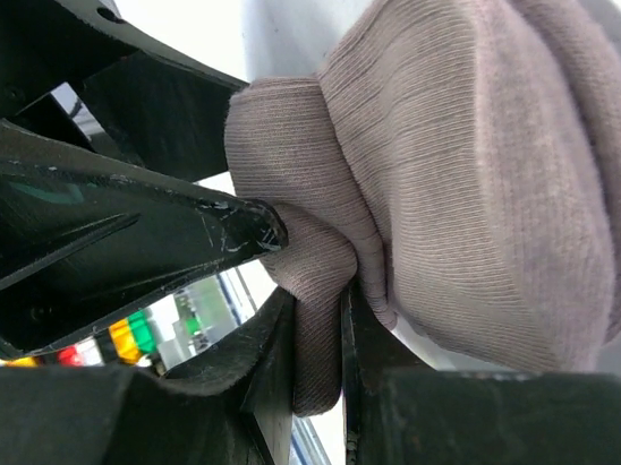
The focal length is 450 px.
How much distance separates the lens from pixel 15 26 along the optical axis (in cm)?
15.1

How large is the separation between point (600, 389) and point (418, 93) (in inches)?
2.39

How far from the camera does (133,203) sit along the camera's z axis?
0.110 meters

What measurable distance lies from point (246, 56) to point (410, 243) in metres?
0.131

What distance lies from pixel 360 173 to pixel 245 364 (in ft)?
0.212

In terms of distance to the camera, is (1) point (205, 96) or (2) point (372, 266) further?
(1) point (205, 96)

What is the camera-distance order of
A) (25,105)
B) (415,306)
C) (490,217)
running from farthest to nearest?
(25,105) → (415,306) → (490,217)

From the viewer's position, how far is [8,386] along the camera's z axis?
3.4cm

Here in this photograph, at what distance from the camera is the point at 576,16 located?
0.057m

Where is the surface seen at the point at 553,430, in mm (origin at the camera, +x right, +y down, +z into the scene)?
(17, 14, 30)

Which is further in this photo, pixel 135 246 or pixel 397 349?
pixel 135 246

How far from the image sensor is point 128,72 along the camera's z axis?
0.154 meters

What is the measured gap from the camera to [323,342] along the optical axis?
124 millimetres

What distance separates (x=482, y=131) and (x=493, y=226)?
0.013m

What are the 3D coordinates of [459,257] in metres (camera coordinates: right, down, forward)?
(0.029, 0.005, 0.085)

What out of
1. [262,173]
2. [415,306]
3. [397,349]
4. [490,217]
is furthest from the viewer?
[262,173]

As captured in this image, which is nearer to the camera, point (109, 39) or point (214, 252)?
point (214, 252)

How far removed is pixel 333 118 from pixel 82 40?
92 mm

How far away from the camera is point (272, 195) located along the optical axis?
0.131 metres

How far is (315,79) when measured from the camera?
0.123 metres

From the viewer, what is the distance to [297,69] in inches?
6.03

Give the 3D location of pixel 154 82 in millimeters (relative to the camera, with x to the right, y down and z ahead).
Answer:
(-53, -51, 155)

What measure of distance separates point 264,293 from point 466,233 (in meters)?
0.246
